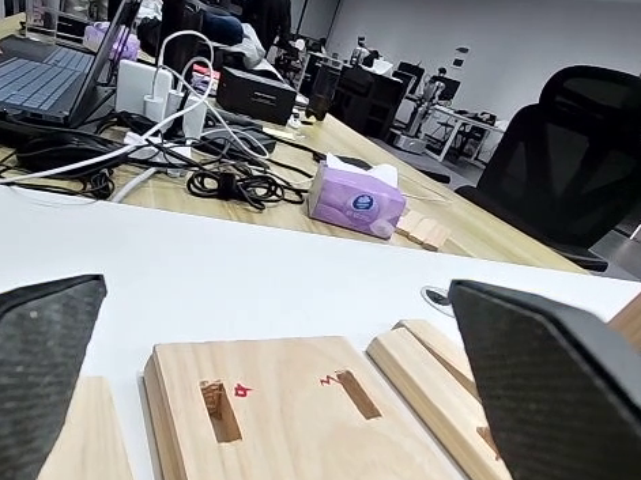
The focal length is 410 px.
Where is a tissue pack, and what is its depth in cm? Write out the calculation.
Location: (357, 199)
Edges: (314, 181), (404, 207)
Apparent span = √((404 - 314)² + (207 - 181)²) = 94 px
Real span ≈ 13.4 cm
Depth = focal length × real span / apparent span = 410 × 13.4 / 94 = 58.4 cm
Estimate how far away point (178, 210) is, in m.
0.497
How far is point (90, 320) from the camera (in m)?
0.089
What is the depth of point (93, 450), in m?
0.180
